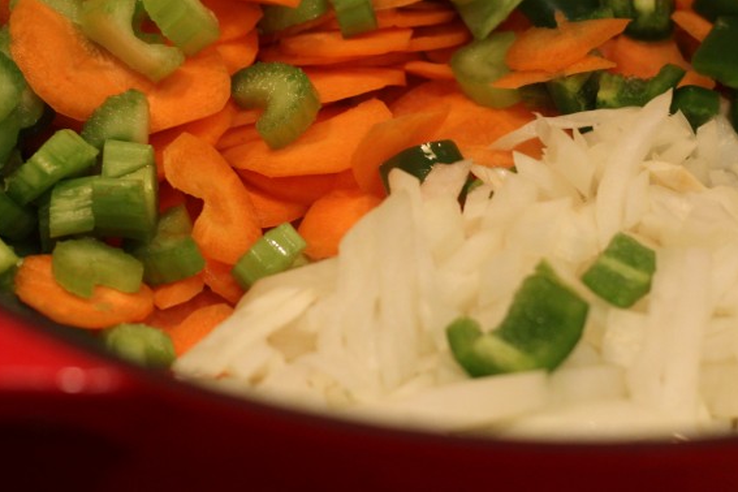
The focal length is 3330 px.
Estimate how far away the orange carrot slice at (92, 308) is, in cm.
60.8
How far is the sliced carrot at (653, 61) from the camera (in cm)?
66.2
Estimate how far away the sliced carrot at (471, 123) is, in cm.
65.0
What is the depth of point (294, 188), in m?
0.639
